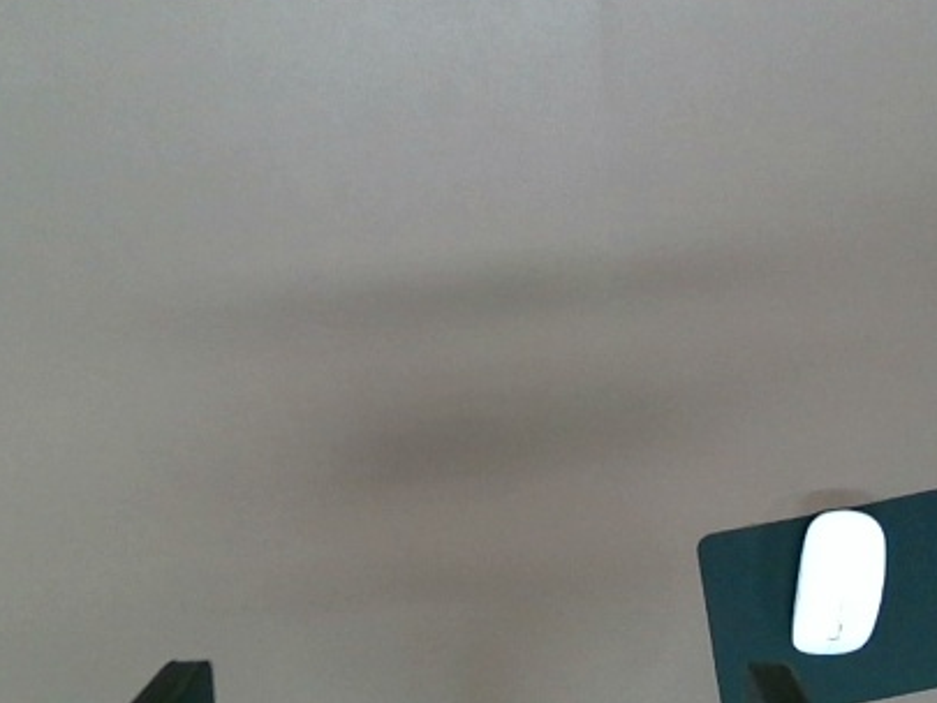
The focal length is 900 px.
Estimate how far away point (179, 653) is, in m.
0.63
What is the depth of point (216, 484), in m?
0.60
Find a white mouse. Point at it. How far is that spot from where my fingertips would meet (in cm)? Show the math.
Where the fingertips would meet: at (480, 684), depth ≈ 16.4 cm
White mouse: at (840, 576), depth ≈ 61.5 cm
Ahead = object depth - fingertip depth = 61.5 - 16.4 = 45.1 cm
Right of the fingertips ≈ 21.9 cm
Down from the fingertips ≈ 9.7 cm
Straight-line distance = √(ahead² + right² + down²) = √(45.1² + 21.9² + 9.7²) = 51.1 cm
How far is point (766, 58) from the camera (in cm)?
53.4
